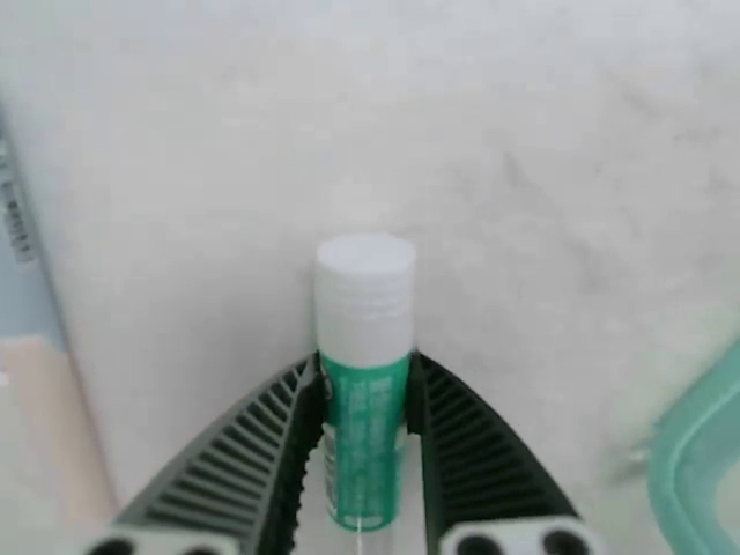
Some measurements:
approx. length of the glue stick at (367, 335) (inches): 3
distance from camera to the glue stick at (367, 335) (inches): 4
